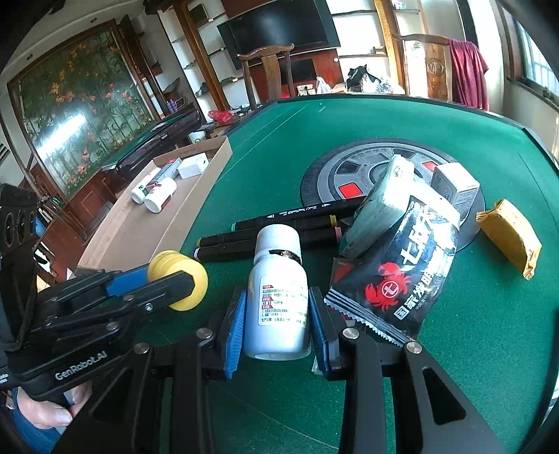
Q: Please tell me the depth of the spot at pixel [230, 348] as seen from the camera. Answer in cm. Tell me briefly.
A: Roughly 7.5 cm.
Q: Taking the spot at pixel [258, 374] as the closer one, how much farther is the spot at pixel [396, 92], in cm? Tell me briefly.
A: Close to 115.9 cm.
Q: How much distance separates the camera from the spot at pixel [262, 353], in cm? Tell me briefly.
A: Maybe 8.9 cm.
